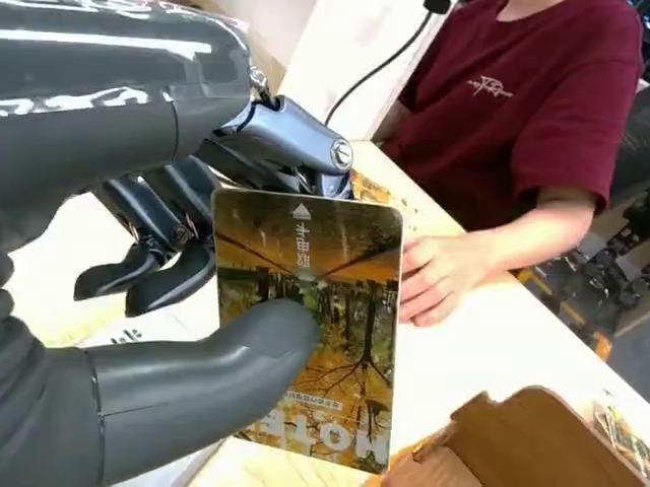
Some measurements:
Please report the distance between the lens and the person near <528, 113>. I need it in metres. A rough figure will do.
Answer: 0.59
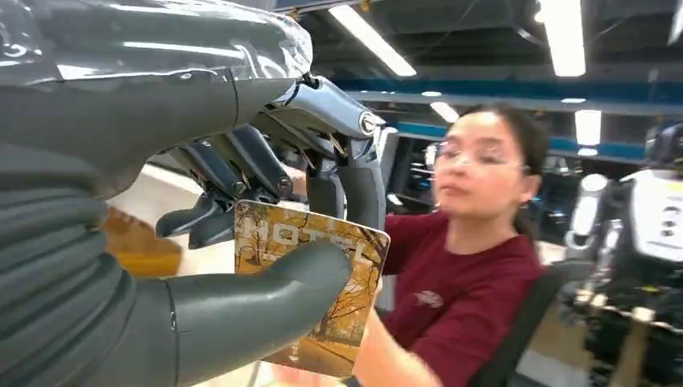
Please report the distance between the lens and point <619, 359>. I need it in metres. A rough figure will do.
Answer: 1.54
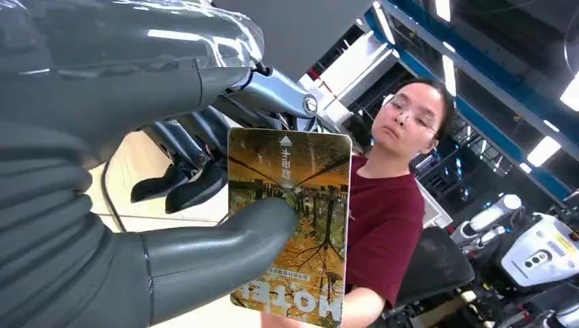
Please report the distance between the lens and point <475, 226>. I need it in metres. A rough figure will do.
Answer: 1.67
